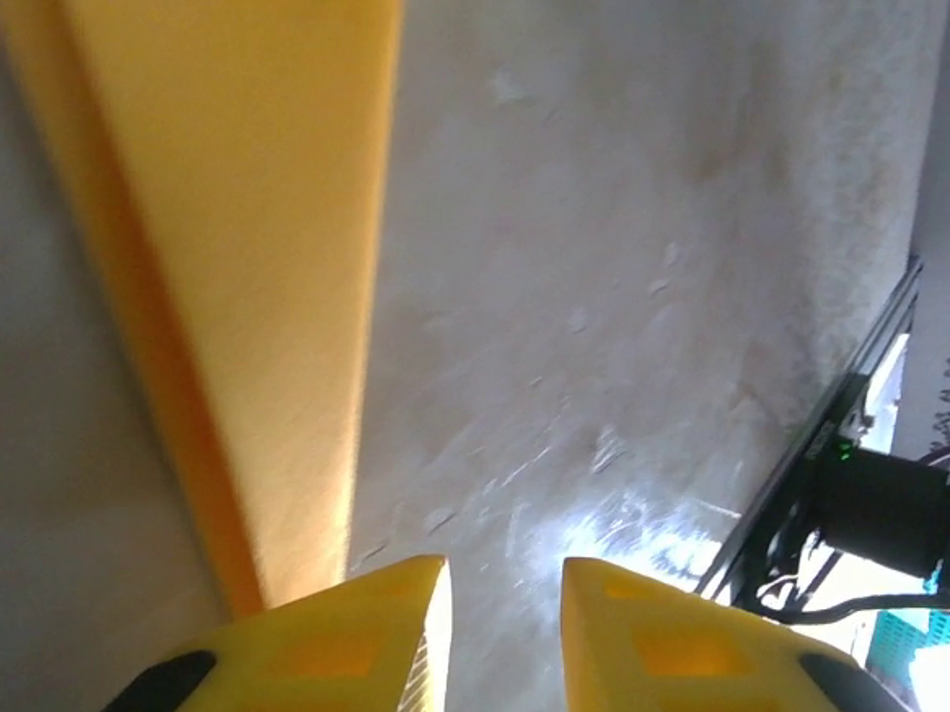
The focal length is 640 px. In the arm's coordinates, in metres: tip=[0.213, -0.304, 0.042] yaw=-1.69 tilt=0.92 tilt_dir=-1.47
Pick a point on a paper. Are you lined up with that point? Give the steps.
Paper: pixel (235, 202)
Going straight down, the gripper lands at: (373, 523)
Offset right in the image ≈ -0.021 m
Offset up in the image ≈ 0.054 m
Image right, in the arm's axes = (cos(yaw), sin(yaw)) = (cos(-1.69), sin(-1.69)) = (-0.119, -0.993)
Image up, in the arm's axes = (-sin(yaw), cos(yaw)) = (0.993, -0.119)
Move = offset right × image right + offset up × image up = -0.021 × (-0.119, -0.993) + 0.054 × (0.993, -0.119) = (0.056, 0.014) m
New position = tip + move = (0.213, -0.304) + (0.056, 0.014) = (0.269, -0.290) m
Length of the move = √(0.056² + 0.014²) = 0.058 m
Lined up (within 0.02 m)? 0.058 ≥ 0.02, so no
